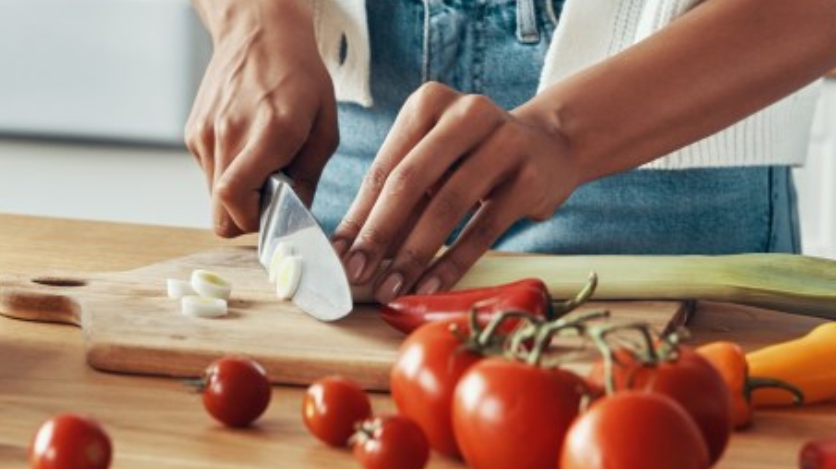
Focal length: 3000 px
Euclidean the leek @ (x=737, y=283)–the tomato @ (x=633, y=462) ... 0.34 meters.
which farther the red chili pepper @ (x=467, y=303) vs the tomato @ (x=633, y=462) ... The red chili pepper.
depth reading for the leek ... 1.60 meters.
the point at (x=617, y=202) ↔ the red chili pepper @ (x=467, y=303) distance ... 0.34 meters.
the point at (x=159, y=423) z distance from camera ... 1.43 meters.
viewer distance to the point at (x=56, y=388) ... 1.49 meters.
